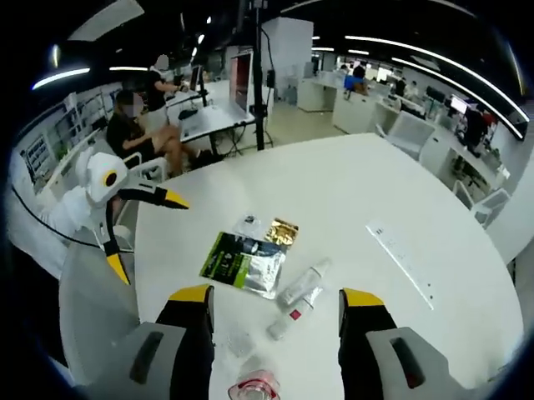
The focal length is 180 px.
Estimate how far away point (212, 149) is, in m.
1.773
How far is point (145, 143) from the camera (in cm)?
113.2
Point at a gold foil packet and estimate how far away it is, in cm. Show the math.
Position in the image: (282, 232)
Endpoints: (269, 228), (294, 238)
Span in the image = √((294 − 269)² + (238 − 228)²) = 27 px
Actual span ≈ 6.2 cm
Depth = focal length × actual span ÷ span in the image = 180 × 6.2 ÷ 27 = 41.3 cm
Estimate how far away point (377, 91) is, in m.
2.787
